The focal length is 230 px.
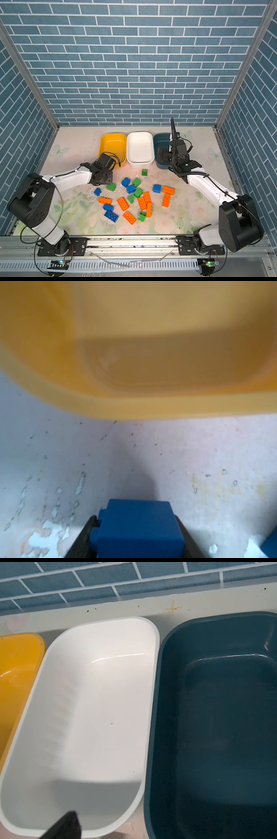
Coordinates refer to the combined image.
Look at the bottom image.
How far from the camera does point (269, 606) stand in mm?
321

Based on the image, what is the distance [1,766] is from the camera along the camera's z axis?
0.287 m

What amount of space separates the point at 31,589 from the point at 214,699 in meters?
0.459

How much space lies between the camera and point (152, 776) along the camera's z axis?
0.709 feet

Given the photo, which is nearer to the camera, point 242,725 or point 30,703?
point 242,725

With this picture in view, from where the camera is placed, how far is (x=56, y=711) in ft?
1.127

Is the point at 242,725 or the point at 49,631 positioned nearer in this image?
the point at 242,725

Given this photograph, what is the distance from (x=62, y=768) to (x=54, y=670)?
0.124 metres

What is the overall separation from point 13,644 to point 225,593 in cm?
35.3

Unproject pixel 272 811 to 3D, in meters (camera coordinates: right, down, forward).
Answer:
(0.136, 0.106, 0.215)

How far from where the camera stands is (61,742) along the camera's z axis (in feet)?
1.129

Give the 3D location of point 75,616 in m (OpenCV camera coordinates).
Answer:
(-0.117, -0.154, 0.476)

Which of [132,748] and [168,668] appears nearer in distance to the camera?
[168,668]

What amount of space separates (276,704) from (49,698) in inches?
11.54

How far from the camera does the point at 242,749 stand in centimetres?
24.9

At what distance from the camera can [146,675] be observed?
0.346 meters

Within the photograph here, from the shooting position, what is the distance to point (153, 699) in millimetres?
245
